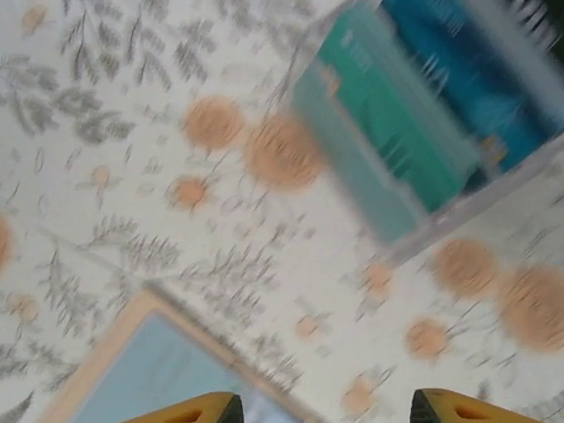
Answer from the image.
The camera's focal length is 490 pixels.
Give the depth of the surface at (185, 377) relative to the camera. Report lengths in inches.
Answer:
9.1 inches
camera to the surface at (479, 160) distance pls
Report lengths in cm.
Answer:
18.6 centimeters
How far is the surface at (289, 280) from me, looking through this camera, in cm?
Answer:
24.0 centimeters
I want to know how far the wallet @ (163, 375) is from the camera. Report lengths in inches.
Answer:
9.2 inches
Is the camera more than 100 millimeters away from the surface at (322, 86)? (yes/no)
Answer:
yes
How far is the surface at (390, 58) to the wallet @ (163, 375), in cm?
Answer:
17.7 centimeters
